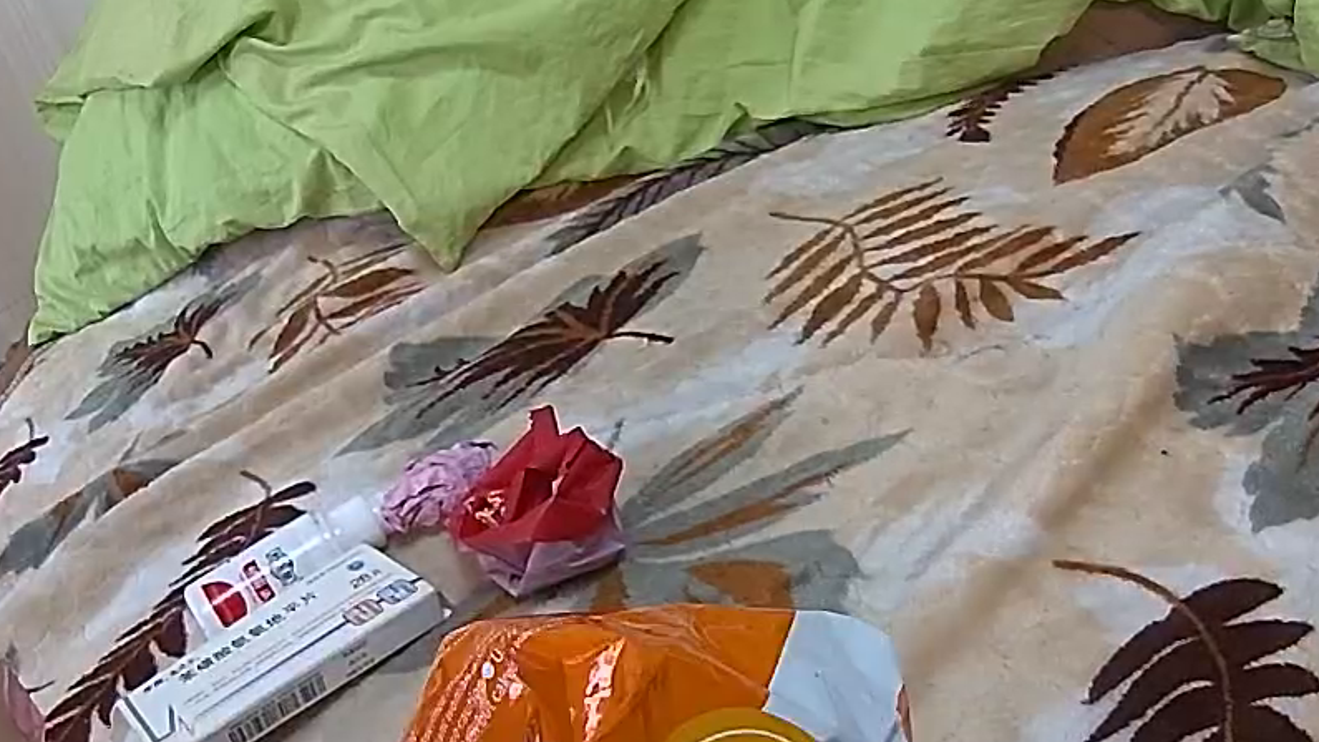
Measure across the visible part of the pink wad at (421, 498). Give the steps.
Actual size ≈ 4.8 cm
Endpoints: (388, 534), (475, 440)
Size in pixels = √((475 − 388)² + (534 − 440)²) = 128 px
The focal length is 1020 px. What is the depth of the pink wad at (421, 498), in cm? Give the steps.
Distance = focal length × actual size ÷ size in pixels = 1020 × 4.8 ÷ 128 = 38.2 cm
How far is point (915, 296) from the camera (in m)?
0.39
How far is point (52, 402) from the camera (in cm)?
64.9
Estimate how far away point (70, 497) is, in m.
0.48
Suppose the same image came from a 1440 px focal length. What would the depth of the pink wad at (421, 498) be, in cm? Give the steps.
Distance = focal length × actual size ÷ size in pixels = 1440 × 4.8 ÷ 128 = 54.0 cm
